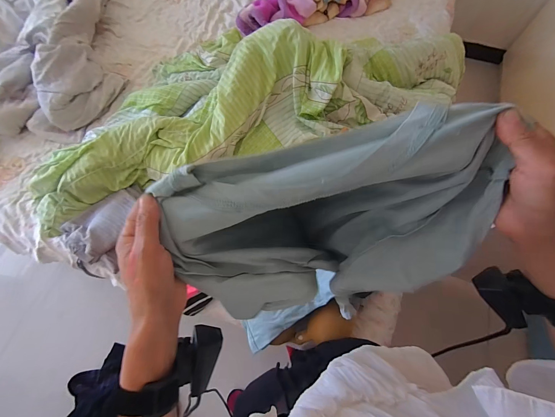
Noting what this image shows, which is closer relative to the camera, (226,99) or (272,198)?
(272,198)

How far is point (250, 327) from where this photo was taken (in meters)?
0.67

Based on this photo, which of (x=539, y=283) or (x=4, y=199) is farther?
(x=4, y=199)

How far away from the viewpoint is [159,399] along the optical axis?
0.23 metres

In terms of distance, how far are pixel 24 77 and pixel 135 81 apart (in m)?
0.40

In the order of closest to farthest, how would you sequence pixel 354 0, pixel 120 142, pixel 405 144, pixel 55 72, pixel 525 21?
pixel 405 144
pixel 120 142
pixel 55 72
pixel 354 0
pixel 525 21

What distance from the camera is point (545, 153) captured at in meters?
0.20

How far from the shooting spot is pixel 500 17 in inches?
61.68

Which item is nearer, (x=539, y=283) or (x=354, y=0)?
(x=539, y=283)

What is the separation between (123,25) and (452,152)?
164.9 centimetres

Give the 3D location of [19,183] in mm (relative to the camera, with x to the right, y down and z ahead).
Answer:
(-924, -89, 942)

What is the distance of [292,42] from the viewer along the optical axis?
848mm

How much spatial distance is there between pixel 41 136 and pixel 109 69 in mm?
399

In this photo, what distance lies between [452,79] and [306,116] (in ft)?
2.09

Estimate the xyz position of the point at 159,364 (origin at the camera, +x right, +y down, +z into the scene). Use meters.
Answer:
(-0.105, 0.138, 0.233)

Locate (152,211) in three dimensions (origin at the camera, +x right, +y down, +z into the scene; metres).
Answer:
(-0.113, 0.003, 0.239)

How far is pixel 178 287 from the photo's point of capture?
0.818 feet

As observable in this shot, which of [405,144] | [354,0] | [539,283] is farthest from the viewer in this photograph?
[354,0]

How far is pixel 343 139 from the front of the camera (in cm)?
22.5

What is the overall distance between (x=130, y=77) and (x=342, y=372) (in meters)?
1.31

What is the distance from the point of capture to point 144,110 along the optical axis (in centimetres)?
95.6

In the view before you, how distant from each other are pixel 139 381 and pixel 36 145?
3.900ft

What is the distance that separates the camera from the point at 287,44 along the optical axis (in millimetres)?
852
